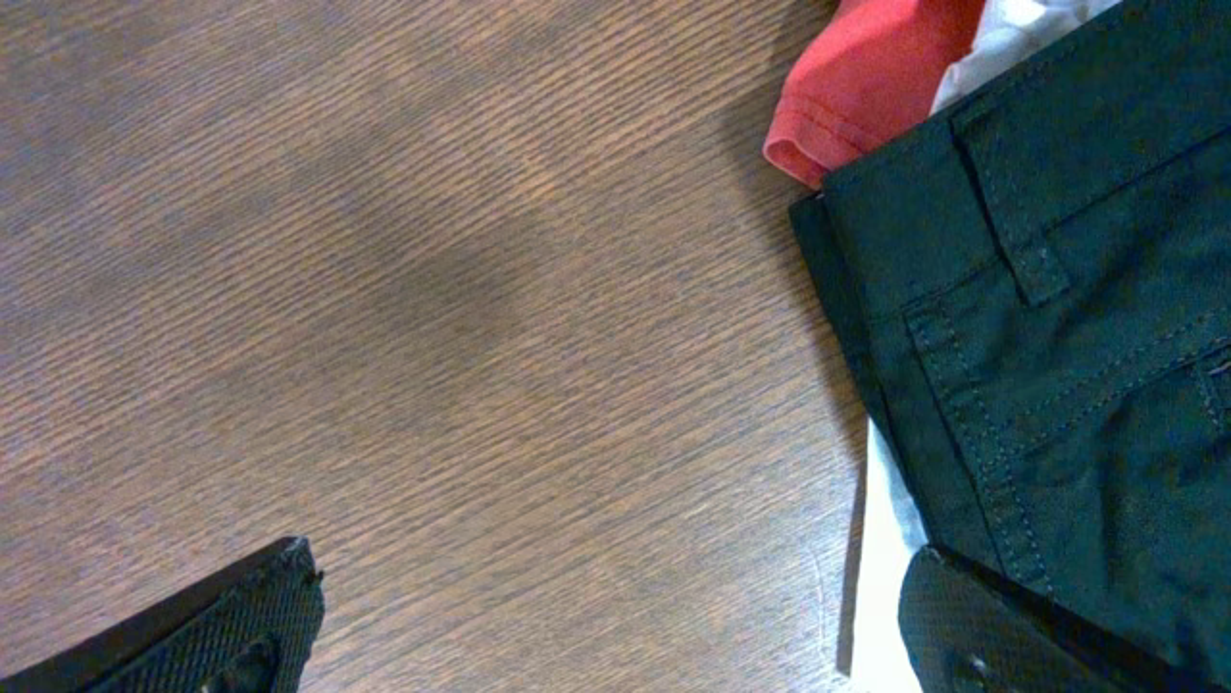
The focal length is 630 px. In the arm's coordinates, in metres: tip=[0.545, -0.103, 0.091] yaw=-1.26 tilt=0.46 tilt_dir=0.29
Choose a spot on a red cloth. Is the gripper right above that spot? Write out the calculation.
Red cloth: at (870, 68)
Going straight down, the gripper lands at: (606, 468)
Offset right in the picture ≈ 0.076 m
Offset up in the picture ≈ 0.118 m
Picture right, in the arm's axes = (cos(yaw), sin(yaw)) = (cos(-1.26), sin(-1.26)) = (0.306, -0.952)
Picture up, in the arm's axes = (-sin(yaw), cos(yaw)) = (0.952, 0.306)
Move = offset right × picture right + offset up × picture up = 0.076 × (0.306, -0.952) + 0.118 × (0.952, 0.306) = (0.136, -0.036) m
Goal = tip + move = (0.545, -0.103) + (0.136, -0.036) = (0.681, -0.139) m
Length of the move = √(0.136² + (-0.036)²) = 0.141 m
Lined up (within 0.02 m)? 0.141 ≥ 0.02, so no
